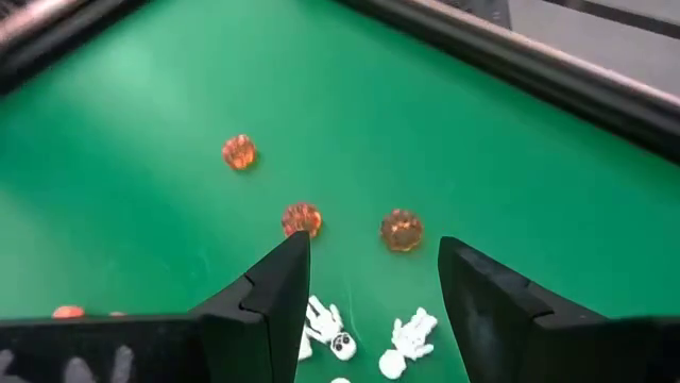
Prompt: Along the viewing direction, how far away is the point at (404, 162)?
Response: 22.7 cm

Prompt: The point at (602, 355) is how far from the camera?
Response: 4.5 cm

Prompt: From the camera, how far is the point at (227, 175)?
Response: 24.8 cm

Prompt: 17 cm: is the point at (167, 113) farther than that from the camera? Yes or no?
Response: Yes

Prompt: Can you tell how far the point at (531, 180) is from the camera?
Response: 20.9 cm

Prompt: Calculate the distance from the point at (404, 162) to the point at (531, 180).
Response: 7.8 cm

